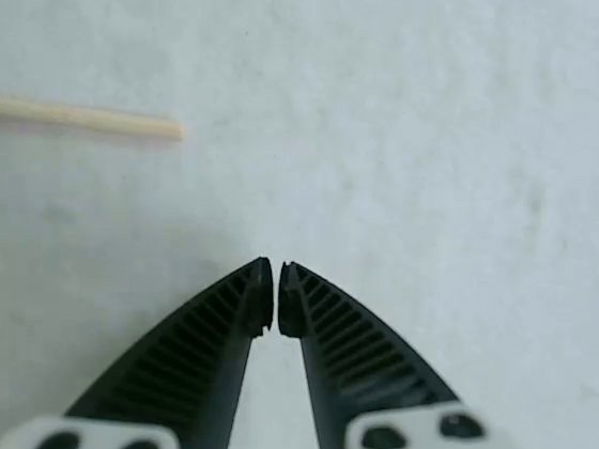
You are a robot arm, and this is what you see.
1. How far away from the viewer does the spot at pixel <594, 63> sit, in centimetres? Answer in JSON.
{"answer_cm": 23.7}
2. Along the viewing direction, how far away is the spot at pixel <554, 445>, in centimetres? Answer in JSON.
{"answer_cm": 25.6}
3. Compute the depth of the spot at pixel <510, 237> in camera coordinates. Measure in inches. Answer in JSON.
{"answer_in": 9.2}
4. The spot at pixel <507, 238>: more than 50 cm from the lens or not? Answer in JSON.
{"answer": false}
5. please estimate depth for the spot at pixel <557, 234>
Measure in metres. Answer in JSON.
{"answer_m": 0.244}
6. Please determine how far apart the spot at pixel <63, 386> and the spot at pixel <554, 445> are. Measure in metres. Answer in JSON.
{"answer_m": 0.238}
